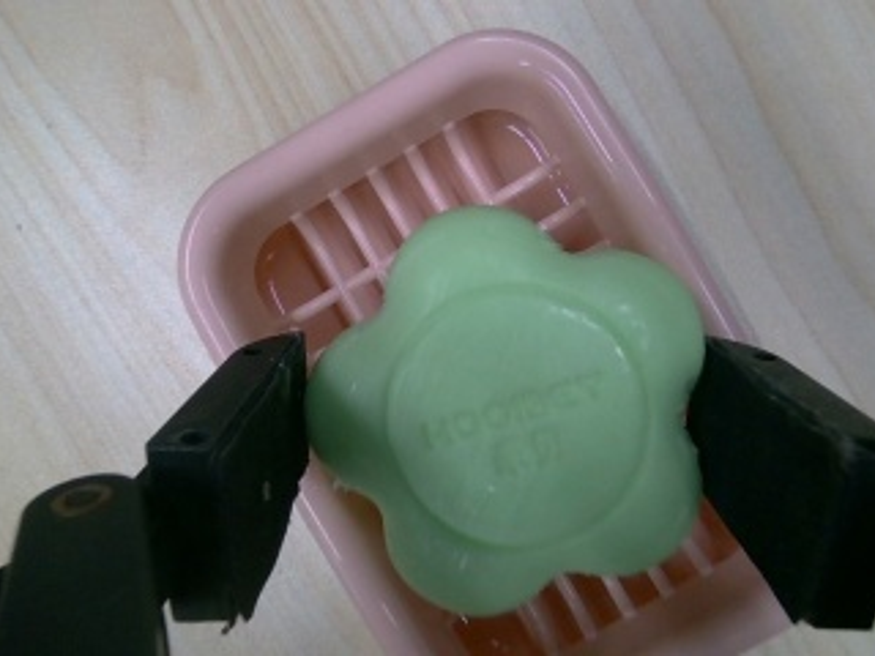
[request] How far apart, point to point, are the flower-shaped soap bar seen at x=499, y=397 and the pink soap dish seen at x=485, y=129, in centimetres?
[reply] about 6.2 cm
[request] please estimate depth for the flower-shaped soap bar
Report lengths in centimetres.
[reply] about 7.3 cm
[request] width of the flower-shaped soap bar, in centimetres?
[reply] about 5.0 cm
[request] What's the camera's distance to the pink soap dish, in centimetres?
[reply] about 11.4 cm
